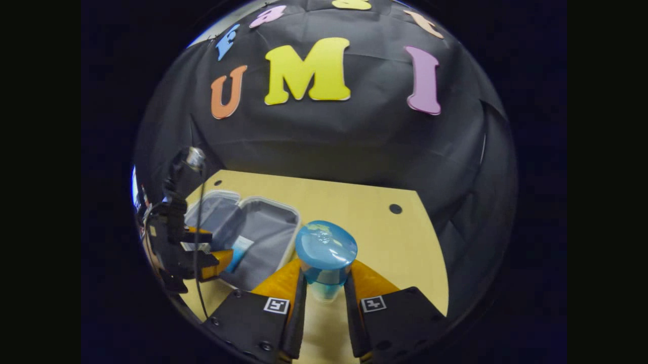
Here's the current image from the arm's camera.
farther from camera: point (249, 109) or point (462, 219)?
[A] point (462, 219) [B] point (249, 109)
A
